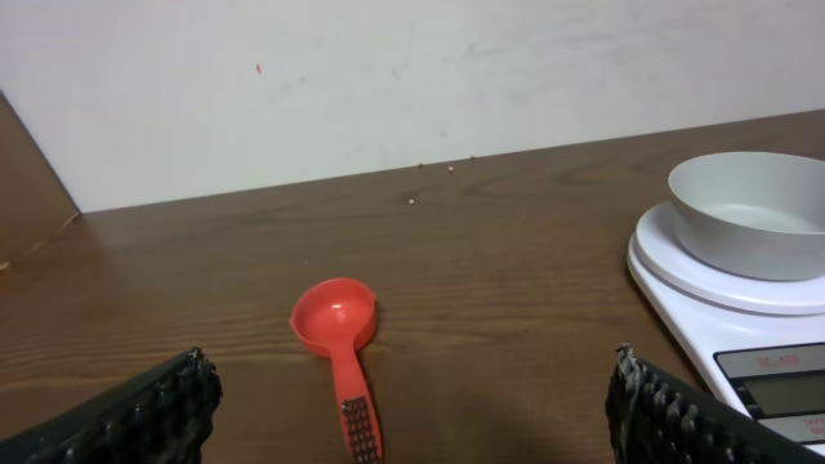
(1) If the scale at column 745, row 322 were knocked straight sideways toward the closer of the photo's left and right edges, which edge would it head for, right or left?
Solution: Right
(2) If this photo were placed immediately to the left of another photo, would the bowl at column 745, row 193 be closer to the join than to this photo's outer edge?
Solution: Yes
